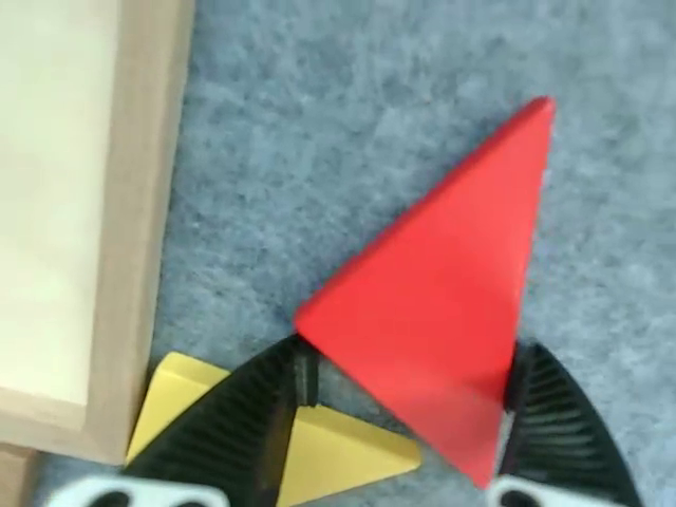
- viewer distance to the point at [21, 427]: 11.6 centimeters.
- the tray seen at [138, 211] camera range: 9.6 centimeters.
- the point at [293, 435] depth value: 11.7 centimeters.
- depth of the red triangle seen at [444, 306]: 10.1 centimeters.
